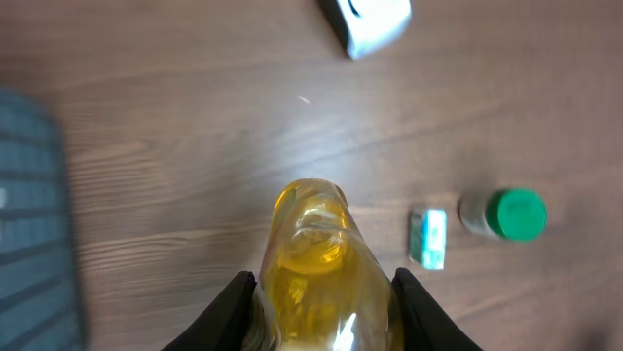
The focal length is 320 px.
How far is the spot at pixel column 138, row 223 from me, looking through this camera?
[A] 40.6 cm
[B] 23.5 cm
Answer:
A
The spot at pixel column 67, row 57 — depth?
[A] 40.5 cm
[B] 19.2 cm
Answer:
A
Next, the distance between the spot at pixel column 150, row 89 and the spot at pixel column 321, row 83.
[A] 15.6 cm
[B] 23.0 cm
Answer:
B
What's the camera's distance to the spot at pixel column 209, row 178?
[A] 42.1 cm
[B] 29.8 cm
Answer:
A
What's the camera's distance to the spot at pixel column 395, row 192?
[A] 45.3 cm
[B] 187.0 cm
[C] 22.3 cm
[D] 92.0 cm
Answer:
A
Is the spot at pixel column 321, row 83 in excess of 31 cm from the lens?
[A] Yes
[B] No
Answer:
A
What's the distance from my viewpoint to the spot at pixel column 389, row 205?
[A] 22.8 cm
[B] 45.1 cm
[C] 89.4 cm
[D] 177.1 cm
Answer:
B
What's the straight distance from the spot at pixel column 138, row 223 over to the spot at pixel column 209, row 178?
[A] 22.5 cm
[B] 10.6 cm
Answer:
B
